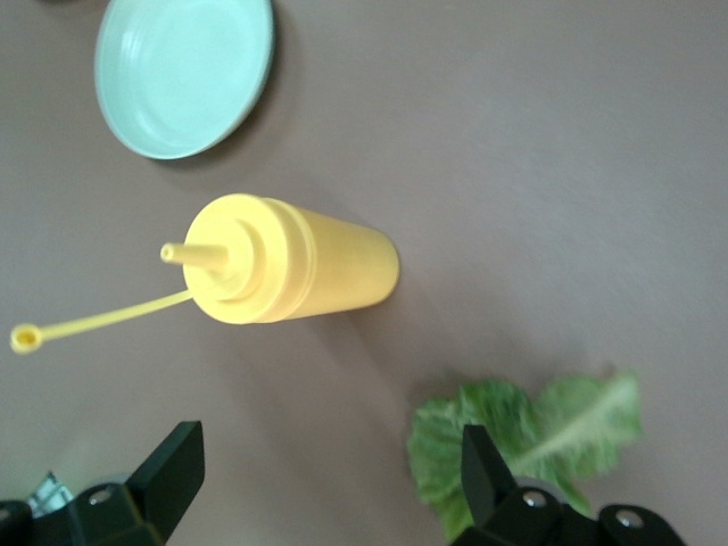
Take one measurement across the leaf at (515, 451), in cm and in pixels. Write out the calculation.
Real span ≈ 15.8 cm
Edge pixels: (412, 471), (640, 427)
Span in the image = sqrt((640 - 412)^2 + (471 - 427)^2) = 232 px
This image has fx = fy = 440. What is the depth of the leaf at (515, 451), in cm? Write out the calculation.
Distance from the camera = focal length * real span / span in the image = 440 * 15.8 / 232 = 30.0 cm
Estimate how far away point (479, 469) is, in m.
0.125
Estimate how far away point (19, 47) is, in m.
0.512
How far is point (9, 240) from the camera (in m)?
0.517
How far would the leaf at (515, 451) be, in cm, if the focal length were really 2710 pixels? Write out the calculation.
Distance from the camera = focal length * real span / span in the image = 2710 * 15.8 / 232 = 184.6 cm
